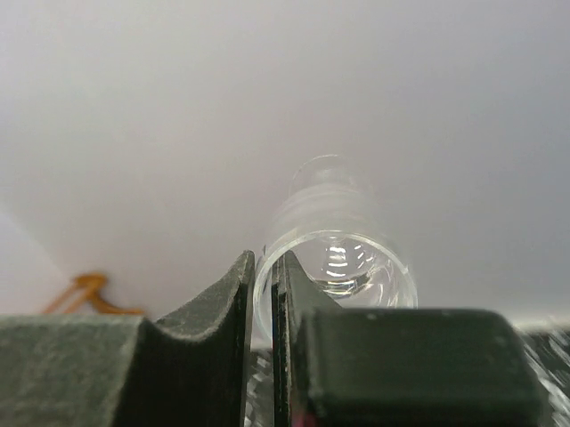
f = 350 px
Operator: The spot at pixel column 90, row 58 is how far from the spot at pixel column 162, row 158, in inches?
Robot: 7.9 in
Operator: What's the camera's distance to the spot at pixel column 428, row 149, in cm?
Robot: 55.3 cm
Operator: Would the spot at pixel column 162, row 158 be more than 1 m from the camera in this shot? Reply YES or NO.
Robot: NO
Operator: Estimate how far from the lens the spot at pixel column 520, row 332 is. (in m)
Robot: 0.033 m
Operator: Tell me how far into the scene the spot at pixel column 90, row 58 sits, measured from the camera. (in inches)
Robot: 23.0 in
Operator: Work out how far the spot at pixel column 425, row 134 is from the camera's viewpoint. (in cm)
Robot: 54.1 cm
